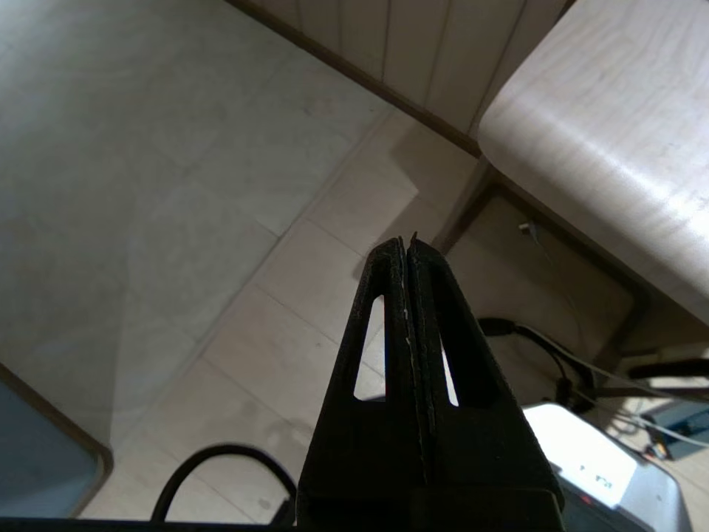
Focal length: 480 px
[request] How far apart, point to point, are point (370, 164) and point (656, 37) in meters?
[reply] 1.04 meters
[request] Estimate how far from the lens point (370, 164) is. In meters, please.
[reply] 1.43 meters
[request] Which is closer: point (626, 103), point (168, 188)?
[reply] Point (626, 103)
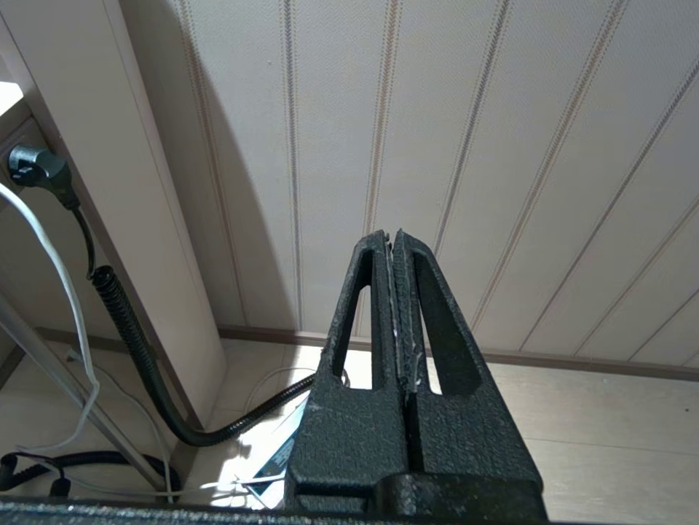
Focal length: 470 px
[request] How far apart, point to point, are point (641, 332) and point (673, 480) in meters?
[reply] 0.39 meters
[request] Estimate how far from the lens point (641, 332) is. In meters, please.
[reply] 1.27 meters
[request] Which is closer: point (261, 125), point (684, 290)?
[reply] Point (261, 125)
